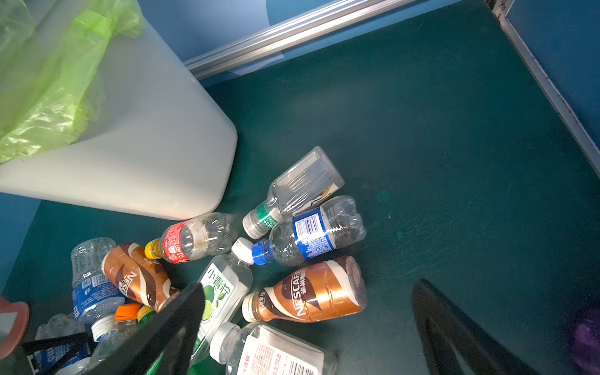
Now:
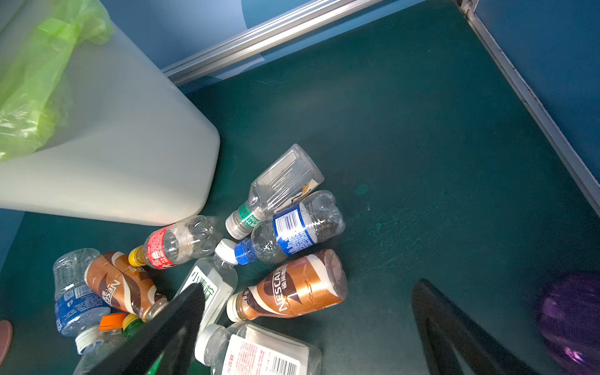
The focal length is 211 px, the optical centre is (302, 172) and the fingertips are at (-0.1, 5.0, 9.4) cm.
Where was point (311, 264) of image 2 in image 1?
[332, 271]
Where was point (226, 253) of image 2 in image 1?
[242, 253]
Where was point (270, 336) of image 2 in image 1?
[285, 339]
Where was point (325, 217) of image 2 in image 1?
[346, 223]
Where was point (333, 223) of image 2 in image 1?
[354, 230]
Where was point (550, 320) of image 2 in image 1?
[583, 346]
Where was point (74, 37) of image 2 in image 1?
[109, 31]
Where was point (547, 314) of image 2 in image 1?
[579, 340]
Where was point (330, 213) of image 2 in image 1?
[351, 220]
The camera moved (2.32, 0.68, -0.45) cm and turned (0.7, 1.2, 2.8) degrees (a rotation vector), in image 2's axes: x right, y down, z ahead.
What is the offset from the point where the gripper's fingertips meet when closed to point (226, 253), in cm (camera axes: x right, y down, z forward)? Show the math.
In image 1: (242, 253)
Lens distortion: small
Without the rotation = (242, 253) rotated by (-0.7, -1.2, -2.8) degrees = (241, 259)
Shift in x = 241 - 226 = 15 px
Pixels from centre = 241 - 302 = -61 px
Depth = (focal length · move right - pixels from centre · move ahead) / shift = (211 · 2.32 - (-61) · (-0.45)) / 15 = (489.52 - 27.45) / 15 = 462.07 / 15 = 30.8 cm
Right of the camera ≈ -11.2 cm
Down from the camera ≈ 11.2 cm
From the fingertips = (right, down, depth) - fingertips = (-11.2, 11.2, 30.8) - (-0.1, 5.0, 9.4) = (-11.1, 6.2, 21.4) cm
If I closed now, would that point be between the fingertips? no
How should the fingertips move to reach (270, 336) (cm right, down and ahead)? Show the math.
In image 1: (285, 339)
Lens distortion: small
Without the rotation = (285, 339) rotated by (-0.7, -1.2, -2.8) degrees = (289, 344)
Shift in x = 289 - 270 = 19 px
Pixels from centre = 289 - 302 = -13 px
Depth = (focal length · move right - pixels from centre · move ahead) / shift = (211 · 2.32 - (-13) · (-0.45)) / 19 = (489.52 - 5.85) / 19 = 483.67 / 19 = 25.5 cm
Right of the camera ≈ -3.9 cm
Down from the camera ≈ 18.7 cm
From the fingertips = (right, down, depth) - fingertips = (-3.9, 18.7, 25.5) - (-0.1, 5.0, 9.4) = (-3.8, 13.7, 16.1) cm
If I closed now, would that point be between the fingertips? no
